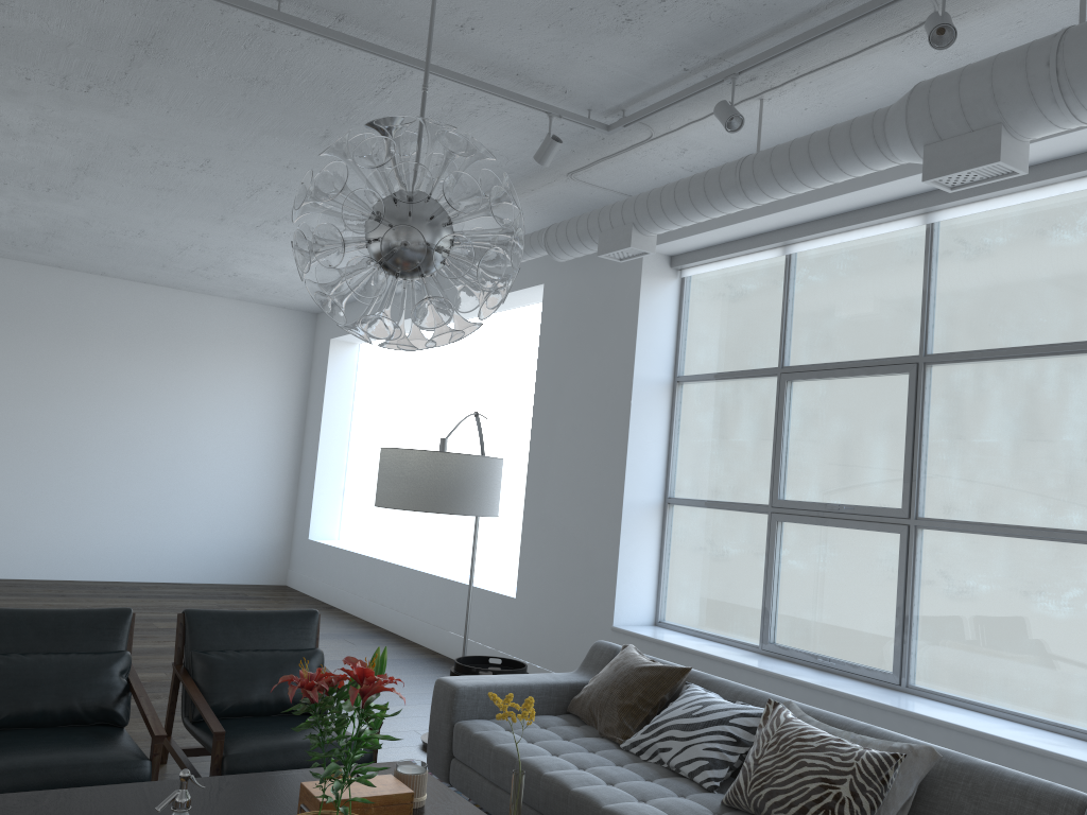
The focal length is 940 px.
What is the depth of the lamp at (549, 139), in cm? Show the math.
Endpoints: (552, 115), (536, 162)
True size ≈ 23.6 cm
Size in pixels = √((552 - 536)² + (162 - 115)²) = 50 px
Depth = focal length × true size / size in pixels = 940 × 23.6 / 50 = 443.7 cm
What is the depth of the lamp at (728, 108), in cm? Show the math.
Endpoints: (732, 76), (743, 126)
True size ≈ 21.1 cm
Size in pixels = √((743 - 732)² + (126 - 76)²) = 51 px
Depth = focal length × true size / size in pixels = 940 × 21.1 / 51 = 388.9 cm
